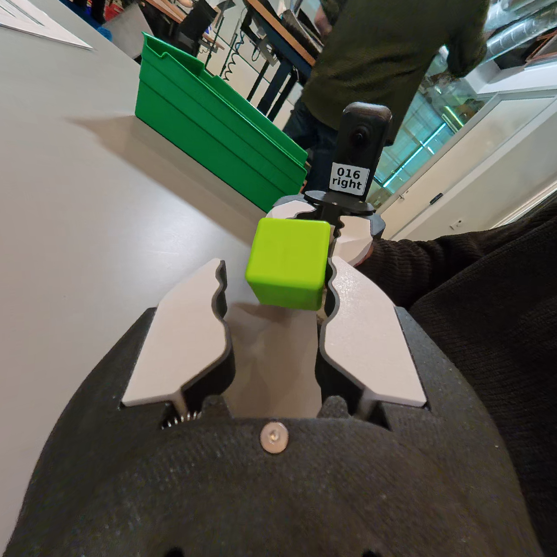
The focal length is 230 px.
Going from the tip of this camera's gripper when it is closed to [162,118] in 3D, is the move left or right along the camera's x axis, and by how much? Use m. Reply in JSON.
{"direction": "left", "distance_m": 0.178}

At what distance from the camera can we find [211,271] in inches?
4.44

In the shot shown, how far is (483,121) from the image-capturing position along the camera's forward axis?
2.971m

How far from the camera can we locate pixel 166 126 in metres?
0.368

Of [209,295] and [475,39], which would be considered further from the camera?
[475,39]

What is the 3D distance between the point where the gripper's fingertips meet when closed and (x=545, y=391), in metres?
0.249

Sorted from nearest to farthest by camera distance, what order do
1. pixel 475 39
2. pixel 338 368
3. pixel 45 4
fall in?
pixel 338 368
pixel 45 4
pixel 475 39

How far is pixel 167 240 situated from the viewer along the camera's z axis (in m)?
0.234

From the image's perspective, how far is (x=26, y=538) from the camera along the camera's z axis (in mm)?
41

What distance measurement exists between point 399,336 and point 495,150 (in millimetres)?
3450

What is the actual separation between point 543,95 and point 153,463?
4057mm

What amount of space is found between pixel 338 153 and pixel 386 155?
560.2 cm

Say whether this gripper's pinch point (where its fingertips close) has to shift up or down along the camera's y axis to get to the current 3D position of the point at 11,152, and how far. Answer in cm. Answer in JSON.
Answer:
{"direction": "up", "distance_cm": 9.4}

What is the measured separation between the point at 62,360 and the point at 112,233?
0.373ft

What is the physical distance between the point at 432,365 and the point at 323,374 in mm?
32

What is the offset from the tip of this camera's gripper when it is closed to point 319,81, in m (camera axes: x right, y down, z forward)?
(0.176, -0.827, 0.848)

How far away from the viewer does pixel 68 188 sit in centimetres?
20.2

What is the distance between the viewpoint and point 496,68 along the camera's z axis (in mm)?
3060

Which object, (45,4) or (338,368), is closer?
(338,368)

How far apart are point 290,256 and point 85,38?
0.681 metres

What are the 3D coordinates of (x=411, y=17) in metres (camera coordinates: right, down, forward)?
(0.475, -0.934, 0.837)

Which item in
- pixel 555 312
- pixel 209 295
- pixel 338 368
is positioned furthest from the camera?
pixel 555 312

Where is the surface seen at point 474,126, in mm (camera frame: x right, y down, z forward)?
(2565, -1984, 3059)

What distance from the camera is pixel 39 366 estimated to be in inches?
4.71

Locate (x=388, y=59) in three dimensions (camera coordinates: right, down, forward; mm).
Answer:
(430, -853, 910)

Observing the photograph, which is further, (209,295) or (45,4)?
(45,4)

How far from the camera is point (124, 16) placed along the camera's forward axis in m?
2.161
